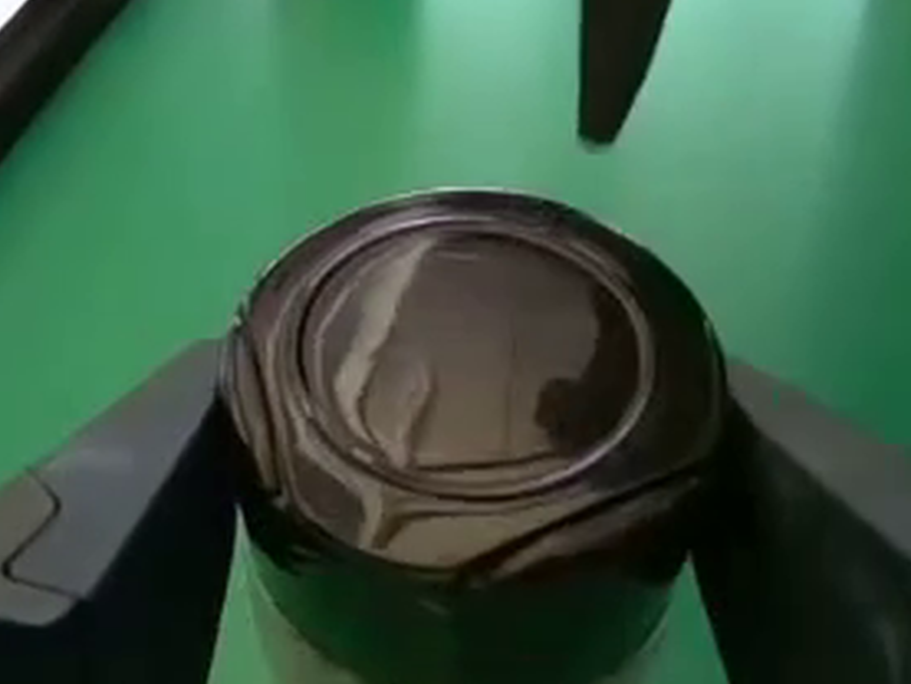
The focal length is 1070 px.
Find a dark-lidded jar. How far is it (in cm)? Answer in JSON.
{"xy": [471, 386], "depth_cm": 8.7}
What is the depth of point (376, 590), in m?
0.079
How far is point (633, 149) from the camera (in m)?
0.280
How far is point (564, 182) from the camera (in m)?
0.272
